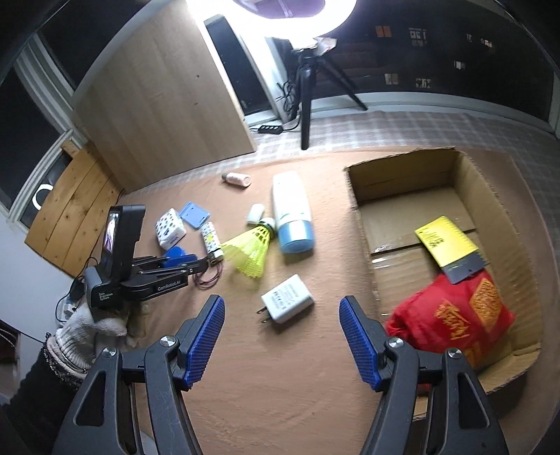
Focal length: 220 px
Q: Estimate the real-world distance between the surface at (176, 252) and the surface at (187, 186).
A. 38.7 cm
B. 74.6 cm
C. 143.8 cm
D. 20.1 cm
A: D.
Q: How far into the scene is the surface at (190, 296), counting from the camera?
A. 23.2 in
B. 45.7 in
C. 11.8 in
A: C.
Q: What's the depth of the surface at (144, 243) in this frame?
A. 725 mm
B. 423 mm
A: B.
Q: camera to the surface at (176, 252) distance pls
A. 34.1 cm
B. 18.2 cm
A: A.
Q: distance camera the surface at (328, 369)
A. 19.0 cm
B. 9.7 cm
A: A.
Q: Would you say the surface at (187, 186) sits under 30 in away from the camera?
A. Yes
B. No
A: A.
